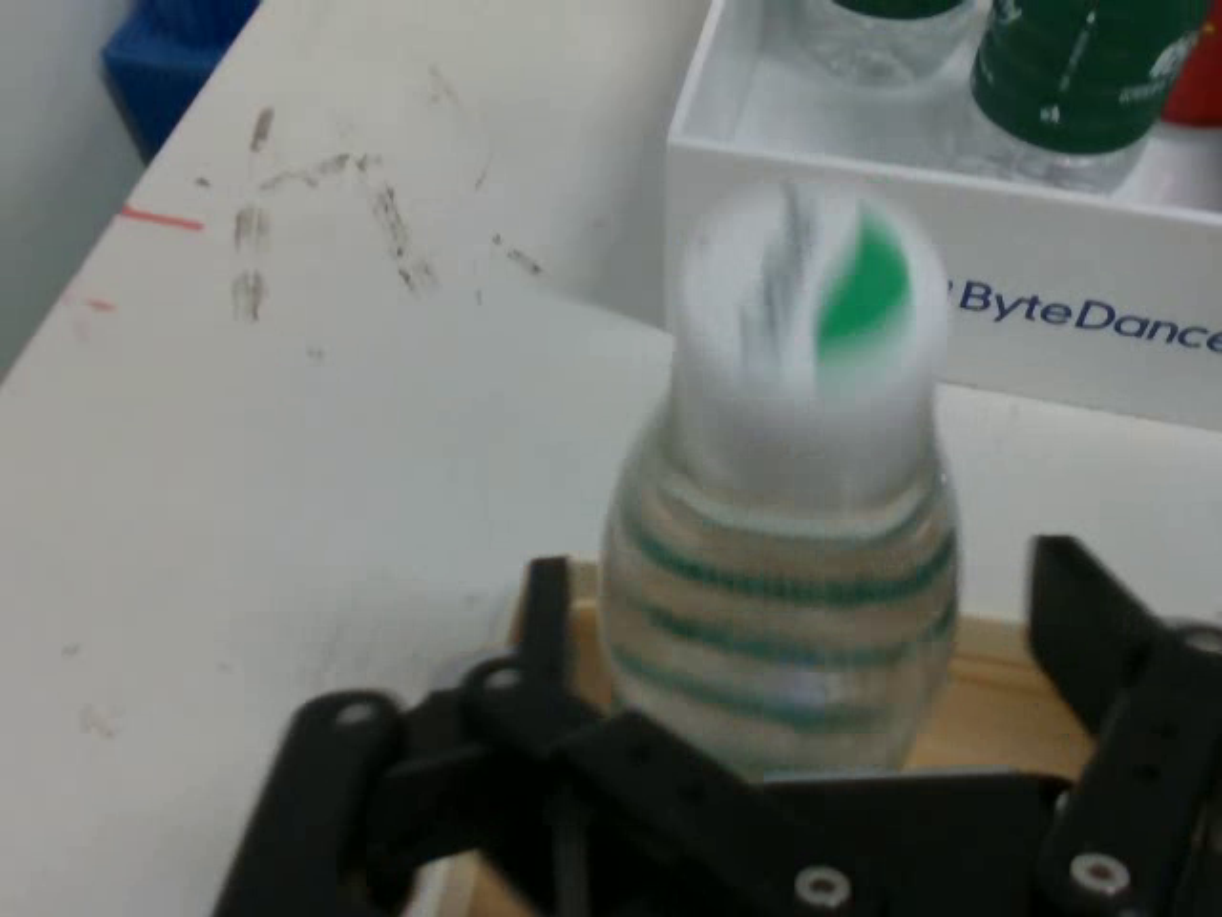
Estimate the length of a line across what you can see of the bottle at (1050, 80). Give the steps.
True size ≈ 5.6 cm
Endpoints: (974, 68), (1165, 98)
Apparent size = √((1165 − 974)² + (98 − 68)²) = 193 px
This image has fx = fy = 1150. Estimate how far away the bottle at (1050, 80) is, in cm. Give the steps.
Depth = focal length × true size / apparent size = 1150 × 5.6 / 193 = 33.4 cm
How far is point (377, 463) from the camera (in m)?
0.349
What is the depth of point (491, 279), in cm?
38.8
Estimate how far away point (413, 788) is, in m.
0.126
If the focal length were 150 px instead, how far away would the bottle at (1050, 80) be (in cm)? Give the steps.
Depth = focal length × true size / apparent size = 150 × 5.6 / 193 = 4.4 cm
